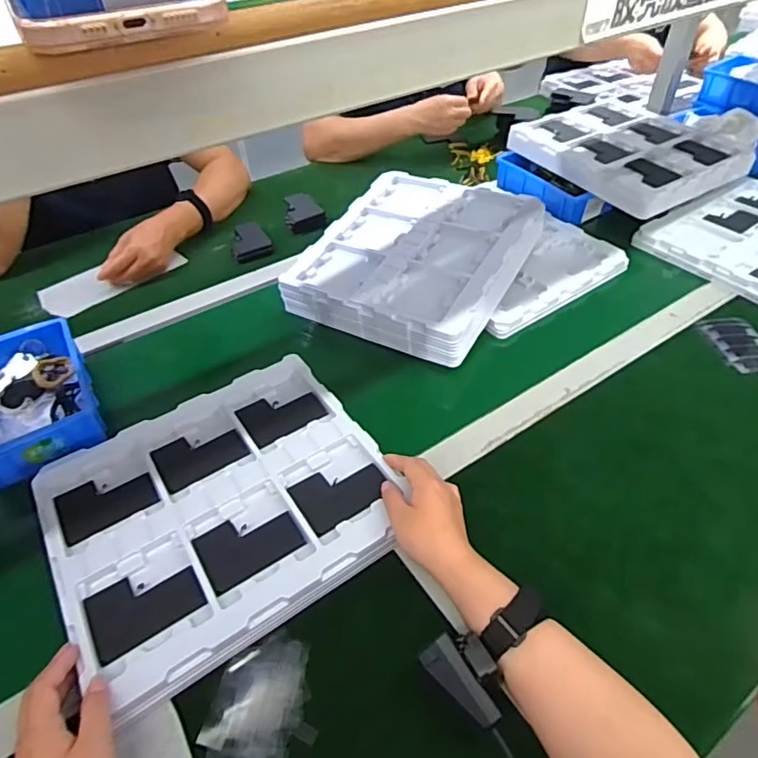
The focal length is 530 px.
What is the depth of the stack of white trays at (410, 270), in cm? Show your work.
Edge pixels: (282, 300), (542, 206)
Physical size: about 41.6 cm
Size in the image = sqrt((542 - 282)^2 + (300 - 206)^2) = 276 px
Depth = focal length * physical size / size in the image = 530 * 41.6 / 276 = 79.9 cm
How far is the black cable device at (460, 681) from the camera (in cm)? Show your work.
Edge pixels: (429, 644), (497, 723)
Physical size: about 7.7 cm
Size in the image = sqrt((497 - 429)^2 + (723 - 644)^2) = 104 px
Depth = focal length * physical size / size in the image = 530 * 7.7 / 104 = 39.2 cm
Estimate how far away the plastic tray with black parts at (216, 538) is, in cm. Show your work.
Edge pixels: (62, 617), (378, 445)
Physical size: about 36.3 cm
Size in the image = sqrt((378 - 62)^2 + (617 - 445)^2) = 360 px
Depth = focal length * physical size / size in the image = 530 * 36.3 / 360 = 53.4 cm
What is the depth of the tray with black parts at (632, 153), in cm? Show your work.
Edge pixels: (506, 147), (752, 163)
Physical size: about 44.8 cm
Size in the image = sqrt((752 - 506)^2 + (163 - 147)^2) = 247 px
Depth = focal length * physical size / size in the image = 530 * 44.8 / 247 = 96.1 cm
